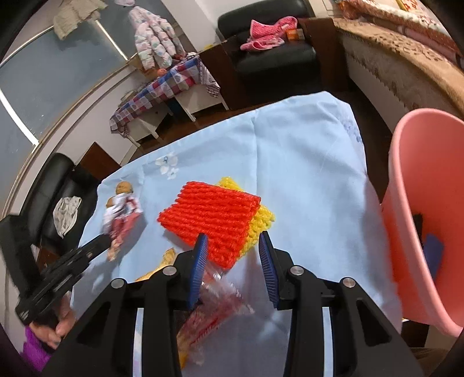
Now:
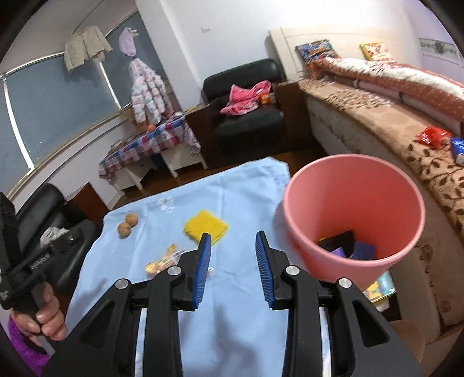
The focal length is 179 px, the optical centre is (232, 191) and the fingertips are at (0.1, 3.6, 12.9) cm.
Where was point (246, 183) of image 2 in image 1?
[299, 130]
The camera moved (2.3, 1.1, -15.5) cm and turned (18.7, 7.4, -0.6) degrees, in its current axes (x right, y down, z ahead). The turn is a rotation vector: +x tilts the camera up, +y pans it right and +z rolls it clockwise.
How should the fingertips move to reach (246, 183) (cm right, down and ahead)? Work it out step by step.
Match in image 1: (299, 130)
Lens distortion: too large to triangulate
Estimated depth ≈ 36.6 cm
Right of the camera = (x - centre x) * depth / focal length = (246 - 232) * 36.6 / 179 = 2.9 cm
Down from the camera = (y - centre y) * depth / focal length = (183 - 191) * 36.6 / 179 = -1.6 cm
Offset = (right, down, depth) - fingertips = (2.9, -1.6, 36.6) - (0.1, 3.6, 12.9) = (2.8, -5.2, 23.7) cm
Between the fingers? no
